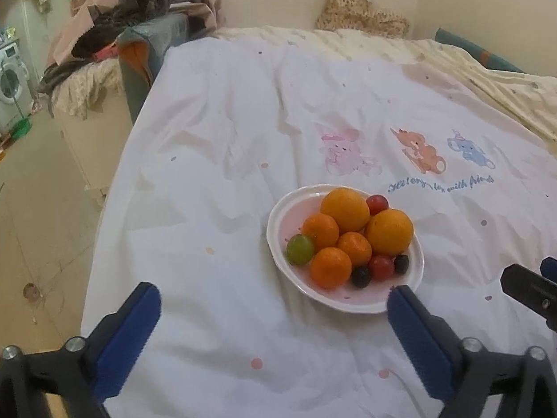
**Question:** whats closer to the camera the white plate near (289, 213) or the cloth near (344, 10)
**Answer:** The white plate

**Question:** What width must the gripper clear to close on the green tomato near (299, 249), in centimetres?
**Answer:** Around 3.0 centimetres

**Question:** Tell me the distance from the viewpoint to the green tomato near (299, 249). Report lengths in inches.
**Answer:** Around 11.5 inches

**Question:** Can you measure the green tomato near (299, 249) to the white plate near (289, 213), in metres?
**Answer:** Around 0.067 metres

